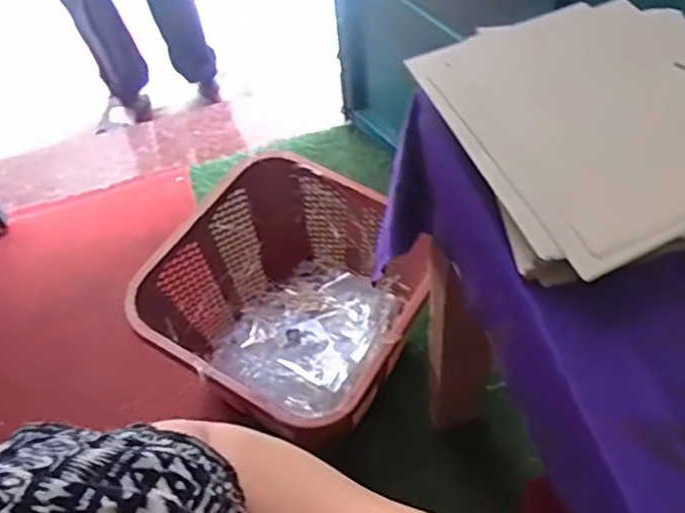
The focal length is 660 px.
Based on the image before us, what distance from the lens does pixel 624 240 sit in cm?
41.2

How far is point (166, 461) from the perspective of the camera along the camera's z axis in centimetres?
31.5

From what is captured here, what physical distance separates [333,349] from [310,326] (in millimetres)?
94

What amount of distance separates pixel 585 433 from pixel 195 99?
1834 mm

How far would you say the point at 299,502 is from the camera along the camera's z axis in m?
0.369

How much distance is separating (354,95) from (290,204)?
17.64 inches

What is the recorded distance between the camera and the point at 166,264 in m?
1.077

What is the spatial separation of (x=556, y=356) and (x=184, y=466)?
0.232m

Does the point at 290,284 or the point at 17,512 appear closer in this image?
the point at 17,512

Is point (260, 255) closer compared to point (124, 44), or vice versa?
point (260, 255)

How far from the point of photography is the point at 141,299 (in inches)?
40.70

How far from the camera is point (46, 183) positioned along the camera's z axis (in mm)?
1736

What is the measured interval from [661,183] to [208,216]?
0.820 m

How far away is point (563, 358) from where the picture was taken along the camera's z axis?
0.411m

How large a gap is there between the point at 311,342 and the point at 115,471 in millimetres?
920

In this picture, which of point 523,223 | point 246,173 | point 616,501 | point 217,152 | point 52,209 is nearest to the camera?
point 616,501

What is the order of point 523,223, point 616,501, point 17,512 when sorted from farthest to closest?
point 523,223 > point 616,501 > point 17,512

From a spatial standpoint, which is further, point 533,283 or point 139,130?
point 139,130

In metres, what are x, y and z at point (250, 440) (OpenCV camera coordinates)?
(-0.057, 0.113, 0.410)

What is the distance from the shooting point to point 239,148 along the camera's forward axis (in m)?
1.776

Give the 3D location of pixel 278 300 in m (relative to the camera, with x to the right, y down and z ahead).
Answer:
(-0.126, 0.086, 1.306)

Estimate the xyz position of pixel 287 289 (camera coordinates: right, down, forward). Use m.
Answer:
(-0.109, 0.065, 1.320)

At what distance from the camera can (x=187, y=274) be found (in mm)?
1139
